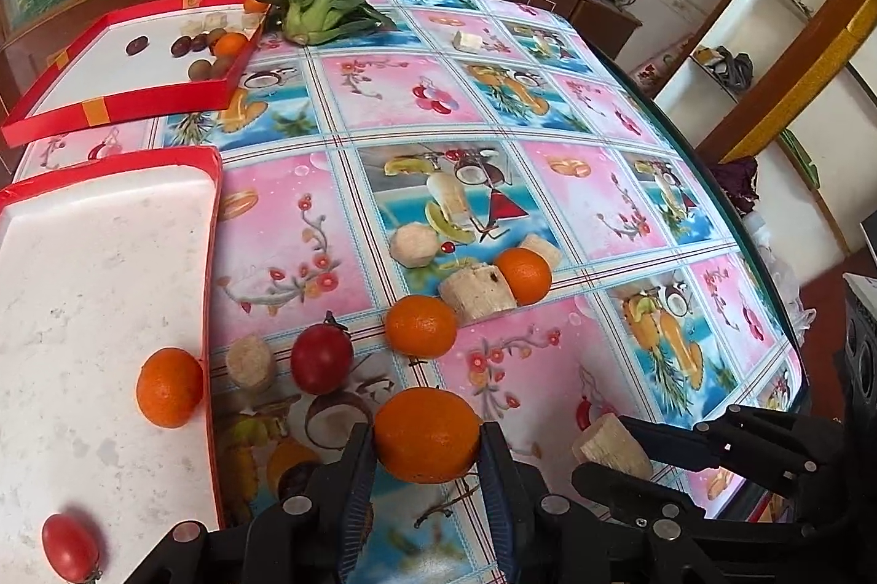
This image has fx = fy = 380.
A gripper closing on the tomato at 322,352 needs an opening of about 3 cm.
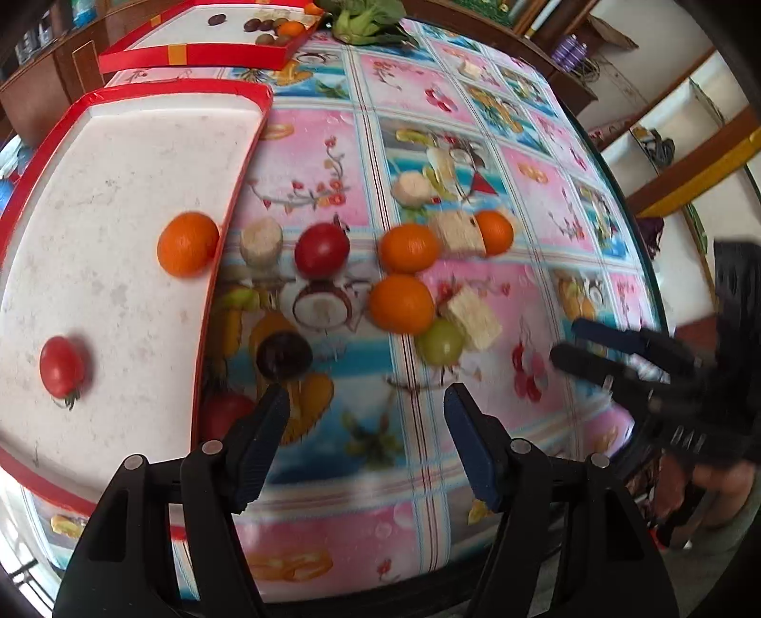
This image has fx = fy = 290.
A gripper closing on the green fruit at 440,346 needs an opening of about 3 cm.
